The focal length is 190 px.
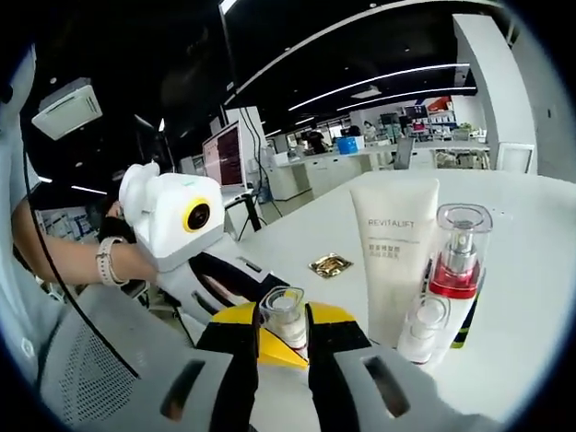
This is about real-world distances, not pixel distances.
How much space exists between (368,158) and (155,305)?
11.217ft

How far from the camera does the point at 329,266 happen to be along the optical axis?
0.35 meters

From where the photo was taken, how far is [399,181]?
10.0 centimetres

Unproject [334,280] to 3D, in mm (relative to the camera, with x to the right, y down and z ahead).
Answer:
(78, 109, 310)

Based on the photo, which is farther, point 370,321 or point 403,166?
point 403,166

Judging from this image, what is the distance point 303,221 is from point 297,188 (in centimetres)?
346.7

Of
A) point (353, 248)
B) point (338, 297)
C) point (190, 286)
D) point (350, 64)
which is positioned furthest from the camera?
point (350, 64)

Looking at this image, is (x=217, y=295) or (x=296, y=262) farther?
(x=296, y=262)

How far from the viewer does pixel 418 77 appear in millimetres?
3133

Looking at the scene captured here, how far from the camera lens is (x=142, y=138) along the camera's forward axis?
1.07 metres

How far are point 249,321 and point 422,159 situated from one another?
2.42 metres

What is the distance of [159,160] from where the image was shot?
1.31m

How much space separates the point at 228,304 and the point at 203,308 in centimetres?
2.0

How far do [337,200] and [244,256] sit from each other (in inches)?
23.82

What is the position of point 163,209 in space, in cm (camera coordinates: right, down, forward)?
(-8.4, -0.5, 11.2)

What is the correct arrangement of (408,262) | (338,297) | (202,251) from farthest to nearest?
(338,297), (202,251), (408,262)

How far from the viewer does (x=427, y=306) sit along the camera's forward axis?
0.276 feet

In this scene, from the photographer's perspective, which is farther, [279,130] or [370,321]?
[279,130]

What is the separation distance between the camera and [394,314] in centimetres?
12.1

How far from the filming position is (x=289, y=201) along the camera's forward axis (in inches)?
150.90

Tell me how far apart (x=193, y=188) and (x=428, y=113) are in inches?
207.66

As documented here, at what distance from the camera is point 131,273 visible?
0.16 meters

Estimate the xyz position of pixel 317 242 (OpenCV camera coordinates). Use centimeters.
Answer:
(7.0, 6.3, 45.4)
